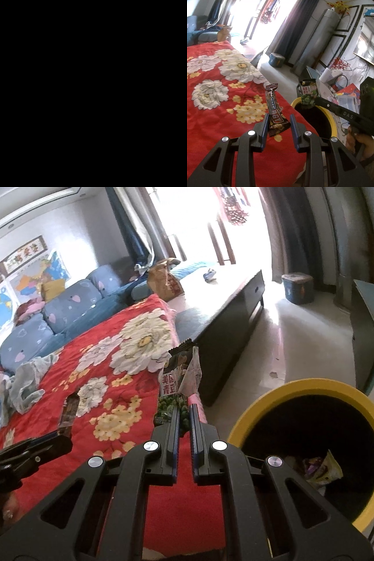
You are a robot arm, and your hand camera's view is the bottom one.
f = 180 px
Need the closer of the green snack packet near <179, 383> and the spot at pixel <299, 360> to the camera. Reply in plain English. Should be the green snack packet near <179, 383>.
From the camera, how far is the spot at pixel <49, 338>? A rough figure will do. Reply in plain English. 1.9m, roughly.
Compute the norm of the vector from the spot at pixel <100, 233> to the green snack packet near <179, 383>. A rough figure will do. Reply in plain English. Close to 3.8m.
Tell me the distance from the viewpoint to the spot at pixel <107, 279>. A rough figure will do. Reply in plain English. I'd estimate 2.4m.
